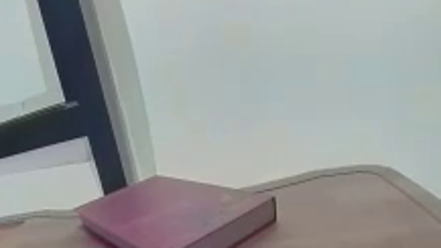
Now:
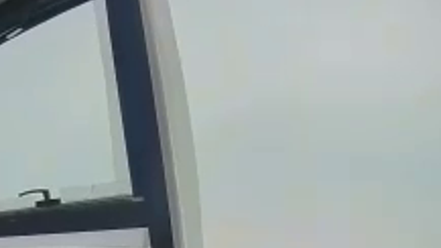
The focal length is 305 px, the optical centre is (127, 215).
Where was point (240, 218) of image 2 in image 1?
[190, 114]
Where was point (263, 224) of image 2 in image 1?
[216, 118]
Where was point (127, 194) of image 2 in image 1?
[59, 102]
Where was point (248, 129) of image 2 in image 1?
[189, 11]
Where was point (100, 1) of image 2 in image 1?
out of view
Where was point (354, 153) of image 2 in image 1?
[311, 30]
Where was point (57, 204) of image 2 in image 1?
out of view
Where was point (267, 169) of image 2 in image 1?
[214, 55]
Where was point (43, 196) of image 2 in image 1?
out of view
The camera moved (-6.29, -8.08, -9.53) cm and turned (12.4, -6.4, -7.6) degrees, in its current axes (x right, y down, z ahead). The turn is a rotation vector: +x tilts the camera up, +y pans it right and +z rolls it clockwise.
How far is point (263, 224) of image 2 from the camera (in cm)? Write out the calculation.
In image 1: (216, 118)
Lens distortion: too large to triangulate
Estimated depth ≈ 90.3 cm
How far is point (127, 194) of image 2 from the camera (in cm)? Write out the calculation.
In image 1: (59, 102)
Lens distortion: too large to triangulate
Estimated depth ≈ 102.3 cm
